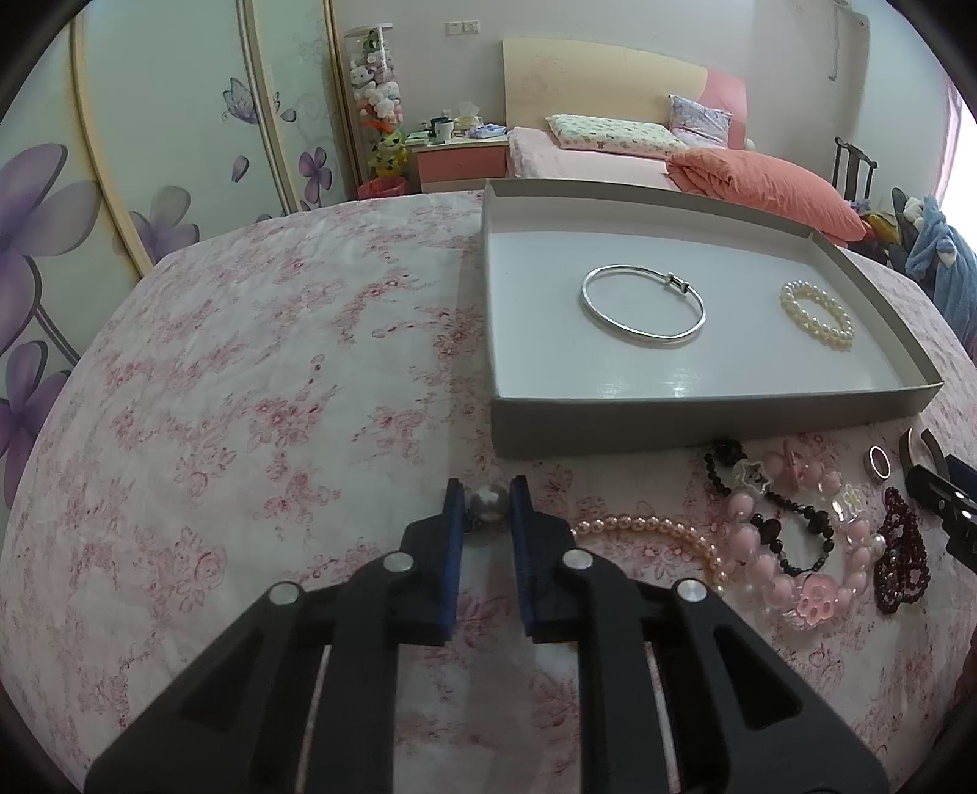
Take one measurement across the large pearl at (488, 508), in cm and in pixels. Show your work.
True size: about 1.3 cm
Opposite edges: (488, 485), (488, 523)
Size in pixels = 523 - 485 = 38 px
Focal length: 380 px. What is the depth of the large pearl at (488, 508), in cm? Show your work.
Depth = focal length * true size / size in pixels = 380 * 1.3 / 38 = 13.0 cm
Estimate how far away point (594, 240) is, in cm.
23.9
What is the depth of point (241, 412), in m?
0.16
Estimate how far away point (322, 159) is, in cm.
139.5
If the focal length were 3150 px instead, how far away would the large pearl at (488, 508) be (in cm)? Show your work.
Depth = focal length * true size / size in pixels = 3150 * 1.3 / 38 = 107.8 cm
